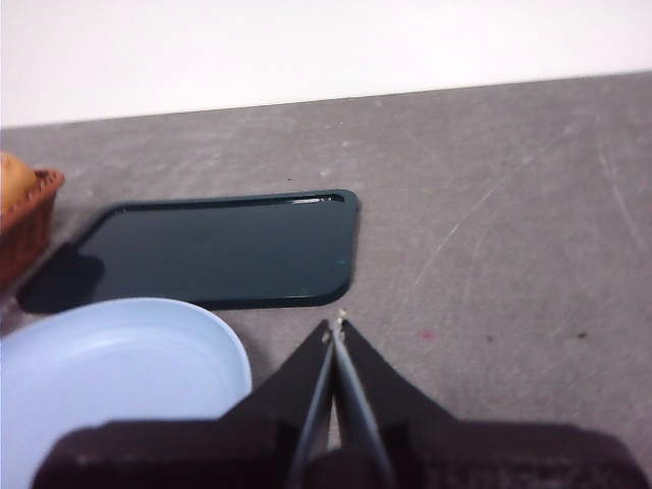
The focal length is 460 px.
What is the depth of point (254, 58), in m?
0.703
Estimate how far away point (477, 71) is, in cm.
68.8
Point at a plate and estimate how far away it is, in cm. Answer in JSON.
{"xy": [125, 359], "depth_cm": 30.5}
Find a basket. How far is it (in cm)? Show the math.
Location: (25, 221)
Opposite edges: (11, 281), (39, 169)
Span in the image = sqrt((39 - 11)^2 + (281 - 169)^2) = 115 px
Actual span: about 9.9 cm
Distance from the camera = focal length * actual span / span in the image = 460 * 9.9 / 115 = 39.6 cm
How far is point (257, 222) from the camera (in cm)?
42.5
